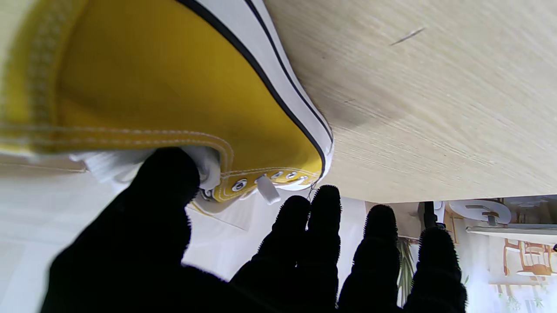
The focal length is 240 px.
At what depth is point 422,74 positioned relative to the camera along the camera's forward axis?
0.12 meters

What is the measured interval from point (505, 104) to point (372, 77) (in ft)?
0.27

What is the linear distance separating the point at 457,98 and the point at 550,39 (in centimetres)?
4.7

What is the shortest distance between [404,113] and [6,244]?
509mm

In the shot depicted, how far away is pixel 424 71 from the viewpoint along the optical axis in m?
0.12

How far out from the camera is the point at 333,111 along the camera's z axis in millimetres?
171

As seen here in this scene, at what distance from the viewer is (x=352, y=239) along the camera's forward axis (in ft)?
1.89

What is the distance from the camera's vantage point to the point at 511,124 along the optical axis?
15.5cm

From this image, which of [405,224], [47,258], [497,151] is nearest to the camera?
[497,151]

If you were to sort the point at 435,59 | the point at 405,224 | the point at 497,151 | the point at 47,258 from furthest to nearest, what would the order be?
the point at 405,224 → the point at 47,258 → the point at 497,151 → the point at 435,59

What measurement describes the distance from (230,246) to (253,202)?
9.8cm

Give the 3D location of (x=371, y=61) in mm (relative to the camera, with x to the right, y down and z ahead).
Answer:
(45, -50, 120)

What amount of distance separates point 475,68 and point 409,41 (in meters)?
0.04

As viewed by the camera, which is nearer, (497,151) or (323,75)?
(323,75)

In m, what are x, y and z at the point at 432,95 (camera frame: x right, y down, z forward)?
(0.089, -0.038, 0.139)

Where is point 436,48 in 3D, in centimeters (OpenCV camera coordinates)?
(6.9, -5.0, 10.6)

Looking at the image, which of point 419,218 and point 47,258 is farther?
point 419,218

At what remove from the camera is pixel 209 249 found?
436 mm

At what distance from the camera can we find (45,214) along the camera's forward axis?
0.34m

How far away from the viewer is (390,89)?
13.9cm

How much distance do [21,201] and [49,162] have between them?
0.06 metres

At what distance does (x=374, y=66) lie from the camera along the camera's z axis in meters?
0.12

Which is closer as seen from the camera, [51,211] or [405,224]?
[51,211]
